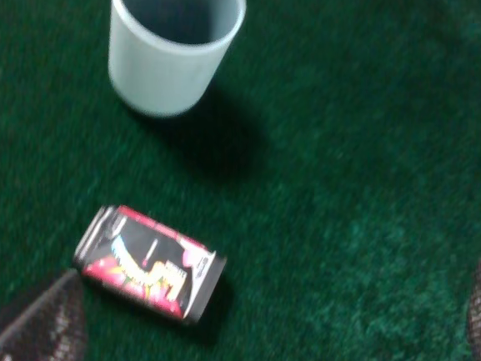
**Along the approach axis only, how far from the fingertips to the box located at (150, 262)?**
~14.3 cm

**For the next grasp on the box, shift left or shift right?**
left

